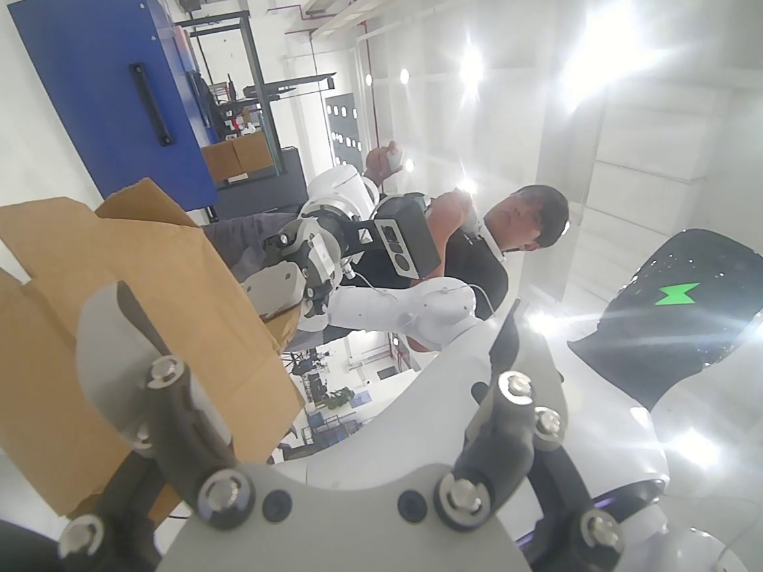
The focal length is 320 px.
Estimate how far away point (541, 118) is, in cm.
492.9
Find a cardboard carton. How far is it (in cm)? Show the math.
Position in the image: (229, 158)
Opposite edges: (232, 139), (242, 174)
Apparent size = sqrt((242 - 232)^2 + (174 - 139)^2) = 36 px
Real size: about 8.6 cm
Depth = focal length * real size / apparent size = 320 * 8.6 / 36 = 76.4 cm
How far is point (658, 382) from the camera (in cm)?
43.8
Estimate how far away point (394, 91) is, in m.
7.401
